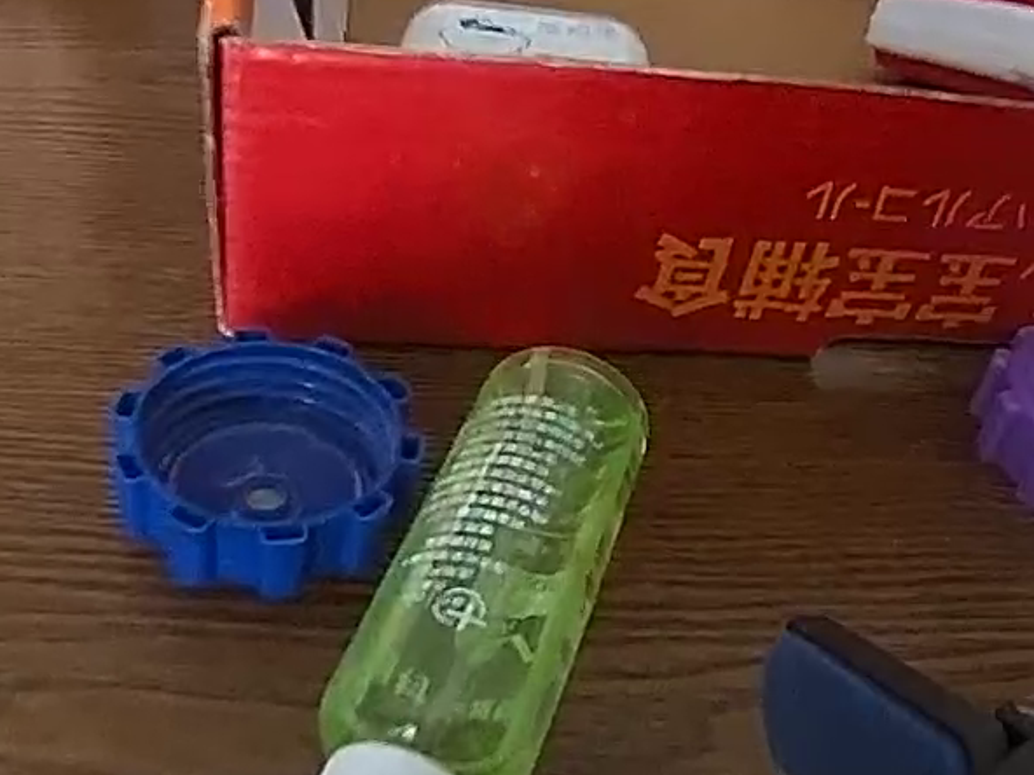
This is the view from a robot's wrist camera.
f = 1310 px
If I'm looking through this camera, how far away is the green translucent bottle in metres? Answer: The distance from the camera to the green translucent bottle is 0.178 metres.
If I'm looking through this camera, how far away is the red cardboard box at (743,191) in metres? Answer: The distance from the camera to the red cardboard box at (743,191) is 0.246 metres.
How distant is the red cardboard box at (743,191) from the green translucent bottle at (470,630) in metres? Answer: The estimated distance from the red cardboard box at (743,191) to the green translucent bottle at (470,630) is 0.113 metres.
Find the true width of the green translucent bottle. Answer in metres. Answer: Width-wise, the green translucent bottle comes in at 0.030 metres.
